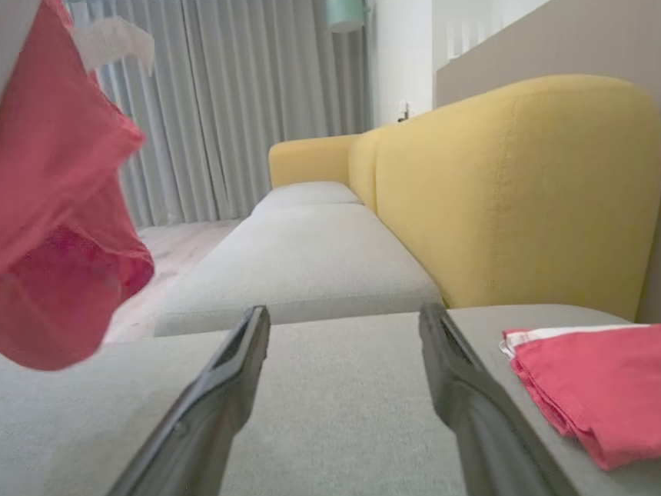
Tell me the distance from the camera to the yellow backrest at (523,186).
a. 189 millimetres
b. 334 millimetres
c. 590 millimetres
c
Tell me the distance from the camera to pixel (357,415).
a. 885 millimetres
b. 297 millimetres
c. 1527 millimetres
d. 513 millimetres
b
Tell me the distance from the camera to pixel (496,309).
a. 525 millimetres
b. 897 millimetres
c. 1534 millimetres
a
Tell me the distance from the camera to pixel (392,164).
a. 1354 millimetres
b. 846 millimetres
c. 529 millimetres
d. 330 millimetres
a
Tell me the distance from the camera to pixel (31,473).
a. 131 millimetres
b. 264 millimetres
b
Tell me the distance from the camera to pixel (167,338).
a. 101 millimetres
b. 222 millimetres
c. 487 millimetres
c
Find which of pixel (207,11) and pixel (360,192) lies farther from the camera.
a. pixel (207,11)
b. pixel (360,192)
a
